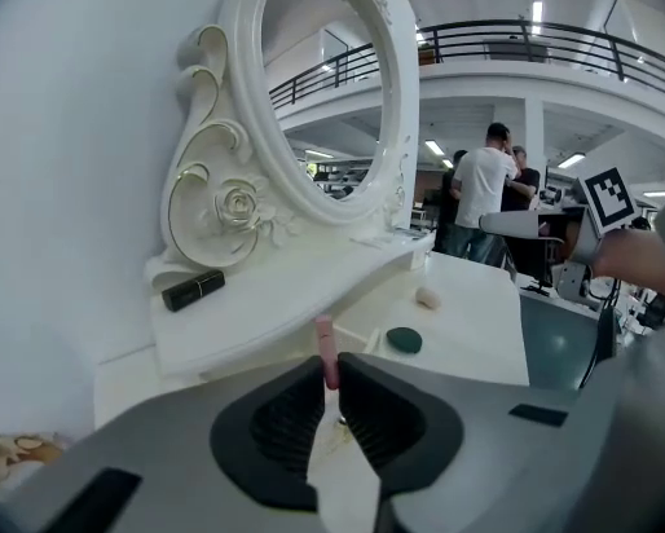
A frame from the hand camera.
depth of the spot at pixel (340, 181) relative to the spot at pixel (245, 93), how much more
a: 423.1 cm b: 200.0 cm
a: 423.1 cm
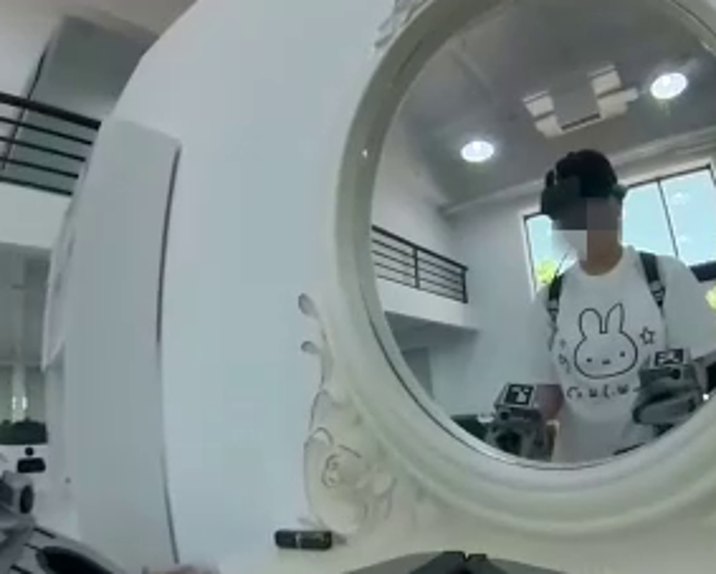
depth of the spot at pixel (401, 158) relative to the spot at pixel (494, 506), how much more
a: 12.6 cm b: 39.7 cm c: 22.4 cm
c: 22.4 cm
